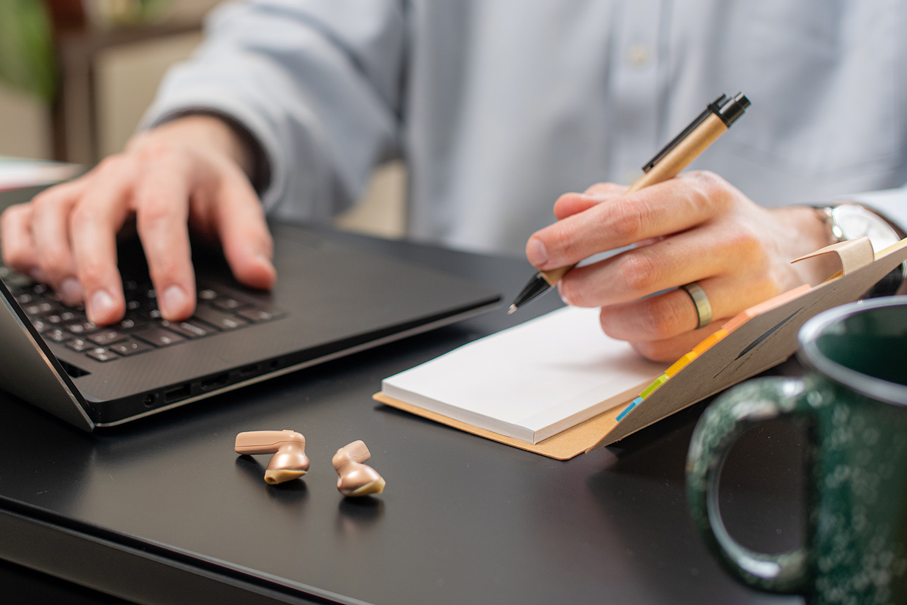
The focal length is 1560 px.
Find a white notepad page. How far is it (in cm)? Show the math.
Pixel: (530, 377)
Opposite edges: (385, 394), (665, 365)
Size in the image = √((665 - 385)² + (394 - 365)²) = 281 px
Actual size ≈ 11.6 cm
Distance = focal length · actual size / size in the image = 1560 · 11.6 / 281 = 64.4 cm
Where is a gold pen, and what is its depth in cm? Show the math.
Pixel: (658, 172)
Opposite edges: (511, 313), (743, 96)
Size in the image = √((743 - 511)² + (313 - 96)²) = 318 px
Actual size ≈ 13.1 cm
Distance = focal length · actual size / size in the image = 1560 · 13.1 / 318 = 64.3 cm
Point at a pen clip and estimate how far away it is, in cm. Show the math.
Pixel: (688, 129)
Opposite edges: (642, 172), (727, 96)
Size in the image = √((727 - 642)² + (172 - 96)²) = 114 px
Actual size ≈ 4.6 cm
Distance = focal length · actual size / size in the image = 1560 · 4.6 / 114 = 62.9 cm
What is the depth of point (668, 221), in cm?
63.0
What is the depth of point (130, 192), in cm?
79.5
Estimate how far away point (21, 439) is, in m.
0.60
